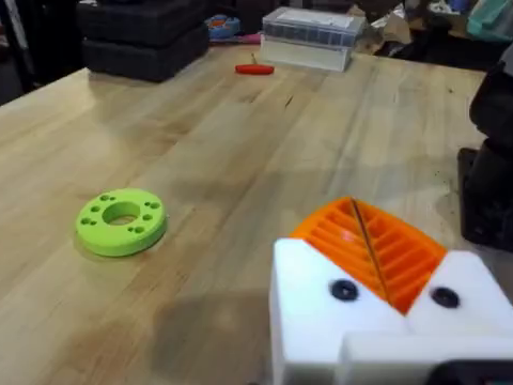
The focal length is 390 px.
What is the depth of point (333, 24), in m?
0.774
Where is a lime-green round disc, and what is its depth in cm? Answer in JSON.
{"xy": [113, 239], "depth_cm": 37.3}
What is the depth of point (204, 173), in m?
0.500
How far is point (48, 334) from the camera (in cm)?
31.3
